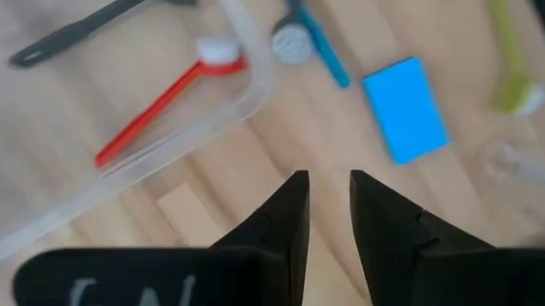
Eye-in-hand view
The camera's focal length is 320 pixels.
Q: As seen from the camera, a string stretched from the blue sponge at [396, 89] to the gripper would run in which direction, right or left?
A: left
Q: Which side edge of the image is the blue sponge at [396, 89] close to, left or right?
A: right
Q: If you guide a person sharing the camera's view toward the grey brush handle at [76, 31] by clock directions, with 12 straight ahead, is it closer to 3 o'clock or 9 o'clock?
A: 9 o'clock
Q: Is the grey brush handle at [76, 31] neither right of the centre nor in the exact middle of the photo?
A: yes
